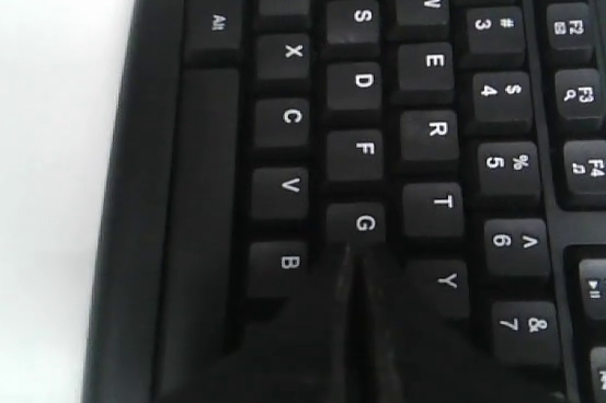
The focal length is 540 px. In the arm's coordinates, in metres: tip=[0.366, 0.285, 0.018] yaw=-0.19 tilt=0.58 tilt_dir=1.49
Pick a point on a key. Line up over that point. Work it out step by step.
Key: pixel (215, 13)
Where the gripper would land: (357, 307)
Offset right in the image ≈ -0.041 m
Offset up in the image ≈ 0.079 m
Image right, in the arm's axes = (cos(yaw), sin(yaw)) = (cos(-0.19), sin(-0.19)) = (0.982, -0.189)
Image up, in the arm's axes = (-sin(yaw), cos(yaw)) = (0.189, 0.982)
Move = offset right * image right + offset up * image up = -0.041 * (0.982, -0.189) + 0.079 * (0.189, 0.982) = (-0.025, 0.085) m
Target = tip + move = (0.366, 0.285) + (-0.025, 0.085) = (0.341, 0.370) m
Distance to move = sqrt((-0.025)^2 + 0.085^2) = 0.089 m
Lined up to begin with (within 0.02 m)? 0.089 >= 0.02, so no
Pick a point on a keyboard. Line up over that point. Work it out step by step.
Keyboard: pixel (418, 87)
Where the gripper would land: (357, 307)
Offset right in the image ≈ 0.015 m
Offset up in the image ≈ 0.056 m
Image right, in the arm's axes = (cos(yaw), sin(yaw)) = (cos(-0.19), sin(-0.19)) = (0.982, -0.189)
Image up, in the arm's axes = (-sin(yaw), cos(yaw)) = (0.189, 0.982)
Move = offset right * image right + offset up * image up = 0.015 * (0.982, -0.189) + 0.056 * (0.189, 0.982) = (0.025, 0.052) m
Target = tip + move = (0.366, 0.285) + (0.025, 0.052) = (0.391, 0.337) m
Distance to move = sqrt(0.025^2 + 0.052^2) = 0.058 m
Lined up to begin with (within 0.02 m)? 0.058 >= 0.02, so no
